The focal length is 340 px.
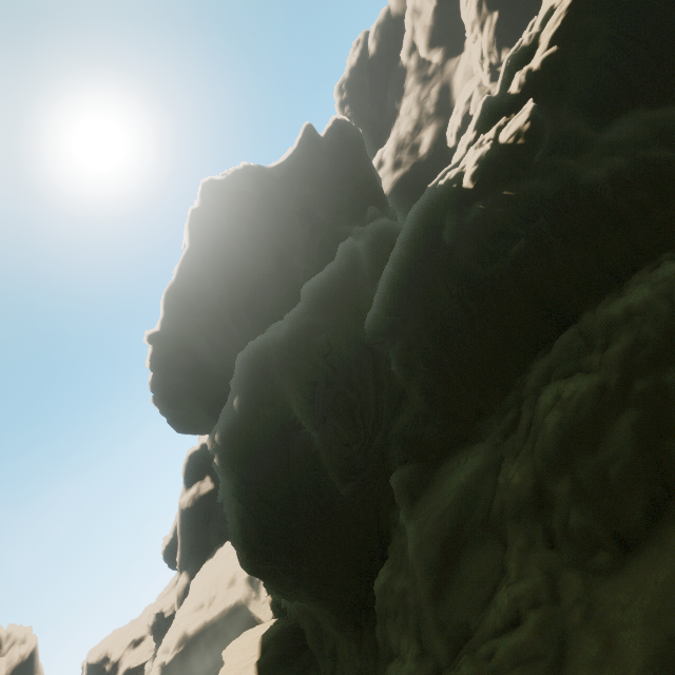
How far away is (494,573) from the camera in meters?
11.9

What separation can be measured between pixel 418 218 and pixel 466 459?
13.3 metres

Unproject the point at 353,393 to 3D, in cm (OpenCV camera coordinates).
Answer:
(98, 339, 2025)

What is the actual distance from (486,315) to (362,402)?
8.59m

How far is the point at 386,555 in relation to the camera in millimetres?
23234

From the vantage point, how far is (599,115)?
16.8 metres

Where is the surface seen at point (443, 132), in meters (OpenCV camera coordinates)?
(22.46, -43.46, 71.50)

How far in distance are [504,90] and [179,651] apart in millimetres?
98027

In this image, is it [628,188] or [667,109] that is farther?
[667,109]

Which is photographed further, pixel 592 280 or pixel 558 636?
pixel 592 280

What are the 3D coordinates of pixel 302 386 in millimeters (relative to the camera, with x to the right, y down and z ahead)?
(-2130, 2956, 20344)

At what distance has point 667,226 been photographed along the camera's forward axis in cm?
1247

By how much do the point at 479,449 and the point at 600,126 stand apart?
1692cm

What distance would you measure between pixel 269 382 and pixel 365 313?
8380 millimetres

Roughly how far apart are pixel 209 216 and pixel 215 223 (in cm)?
119

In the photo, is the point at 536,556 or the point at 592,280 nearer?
the point at 536,556

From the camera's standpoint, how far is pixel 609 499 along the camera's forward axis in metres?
9.72

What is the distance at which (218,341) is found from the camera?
41375mm

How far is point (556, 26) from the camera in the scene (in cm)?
1572

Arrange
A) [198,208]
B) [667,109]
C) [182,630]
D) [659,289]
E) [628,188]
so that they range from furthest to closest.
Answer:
[182,630] → [198,208] → [667,109] → [628,188] → [659,289]

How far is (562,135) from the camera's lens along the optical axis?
15664mm

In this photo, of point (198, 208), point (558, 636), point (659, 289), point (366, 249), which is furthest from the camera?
point (198, 208)

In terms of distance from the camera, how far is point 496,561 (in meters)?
12.1
